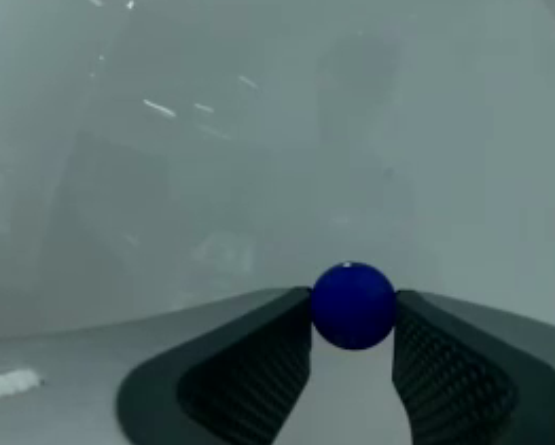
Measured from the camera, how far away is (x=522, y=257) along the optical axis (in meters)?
0.14

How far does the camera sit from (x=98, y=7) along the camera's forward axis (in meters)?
0.27

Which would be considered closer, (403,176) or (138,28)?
(403,176)

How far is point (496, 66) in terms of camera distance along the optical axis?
0.15 m

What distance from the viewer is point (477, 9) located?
15.0 cm

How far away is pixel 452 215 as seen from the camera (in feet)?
0.52

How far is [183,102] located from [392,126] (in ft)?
0.48

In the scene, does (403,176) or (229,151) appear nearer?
(403,176)

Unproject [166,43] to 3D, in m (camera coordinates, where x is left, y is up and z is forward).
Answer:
(0.095, 0.136, 0.230)

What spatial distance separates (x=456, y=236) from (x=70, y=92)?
1.082ft

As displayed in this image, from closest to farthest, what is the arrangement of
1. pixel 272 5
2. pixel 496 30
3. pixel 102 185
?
pixel 496 30 < pixel 272 5 < pixel 102 185

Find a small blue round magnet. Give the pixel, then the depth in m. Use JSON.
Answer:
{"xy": [350, 308], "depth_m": 0.112}

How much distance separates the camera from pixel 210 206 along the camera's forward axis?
20.6 centimetres

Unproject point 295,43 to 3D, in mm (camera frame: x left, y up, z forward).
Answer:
(-8, 118, 192)

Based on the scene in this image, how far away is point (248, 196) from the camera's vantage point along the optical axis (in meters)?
0.20

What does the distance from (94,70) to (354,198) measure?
0.826 ft

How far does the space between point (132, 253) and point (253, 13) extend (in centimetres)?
19.0

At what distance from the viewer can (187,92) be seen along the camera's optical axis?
0.22 m
